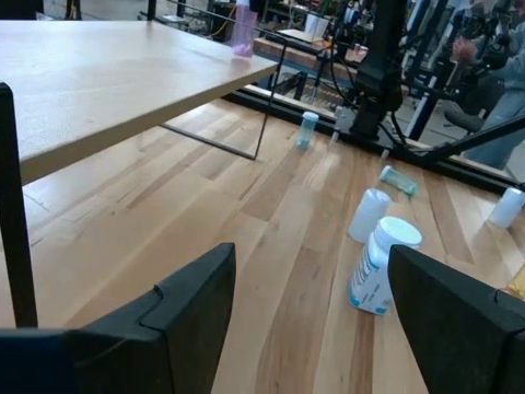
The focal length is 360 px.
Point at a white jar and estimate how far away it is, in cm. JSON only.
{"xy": [395, 231], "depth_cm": 30.7}
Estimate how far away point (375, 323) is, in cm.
32.5
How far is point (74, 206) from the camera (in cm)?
35.0
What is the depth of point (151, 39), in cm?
37.8
